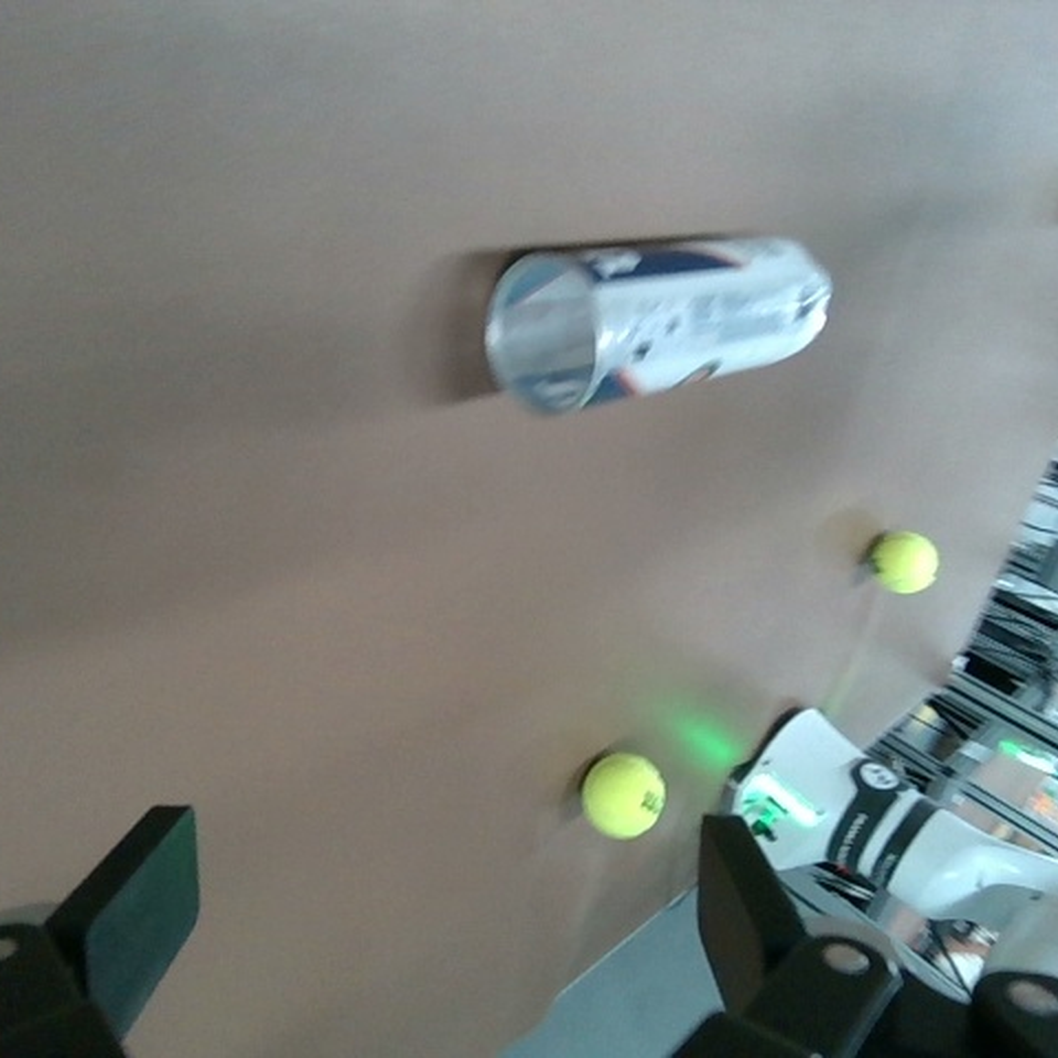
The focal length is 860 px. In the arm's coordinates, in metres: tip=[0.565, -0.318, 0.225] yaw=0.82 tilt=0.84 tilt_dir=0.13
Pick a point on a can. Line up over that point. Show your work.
Can: at (607, 325)
Where the gripper would land: (56, 455)
Gap right in the image ≈ 0.221 m
Gap up in the image ≈ 0.011 m
Image right, in the arm's axes = (cos(yaw), sin(yaw)) = (cos(0.82), sin(0.82)) = (0.682, 0.731)
Image up, in the arm's axes = (-sin(yaw), cos(yaw)) = (-0.731, 0.682)
Move = gap right · image right + gap up · image up = 0.221 · (0.682, 0.731) + 0.011 · (-0.731, 0.682) = (0.143, 0.169) m
New position = tip + move = (0.565, -0.318) + (0.143, 0.169) = (0.708, -0.149) m
Length of the move = √(0.143² + 0.169²) = 0.221 m
Lined up before the move (within 0.02 m)? 0.221 ≥ 0.02, so no
